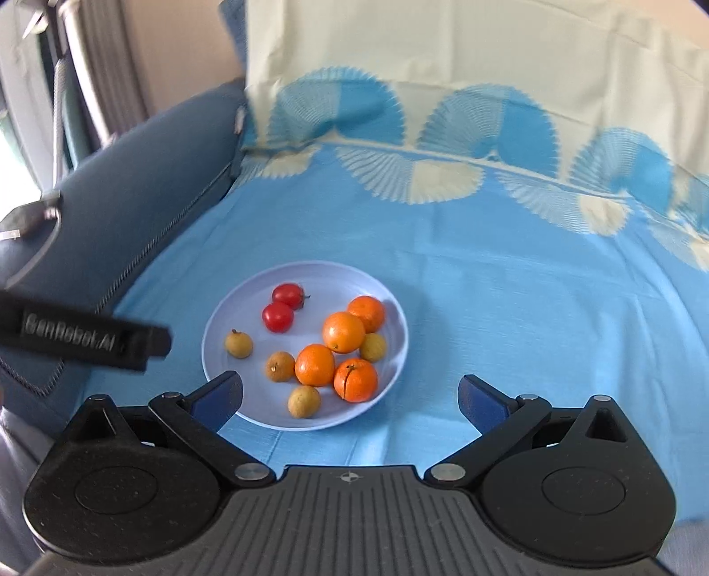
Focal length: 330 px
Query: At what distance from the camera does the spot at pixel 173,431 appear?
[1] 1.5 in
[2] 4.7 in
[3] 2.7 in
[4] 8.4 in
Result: [3]
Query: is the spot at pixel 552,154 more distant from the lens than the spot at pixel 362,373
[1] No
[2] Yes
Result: [2]
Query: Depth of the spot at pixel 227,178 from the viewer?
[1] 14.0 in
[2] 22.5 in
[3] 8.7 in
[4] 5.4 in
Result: [2]
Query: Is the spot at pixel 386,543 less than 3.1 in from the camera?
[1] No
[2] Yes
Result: [2]
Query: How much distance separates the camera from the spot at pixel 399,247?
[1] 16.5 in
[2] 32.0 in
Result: [1]
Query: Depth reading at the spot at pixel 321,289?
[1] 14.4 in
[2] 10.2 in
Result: [1]
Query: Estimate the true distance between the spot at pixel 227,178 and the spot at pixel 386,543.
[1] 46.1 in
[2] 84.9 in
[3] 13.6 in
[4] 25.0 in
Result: [4]
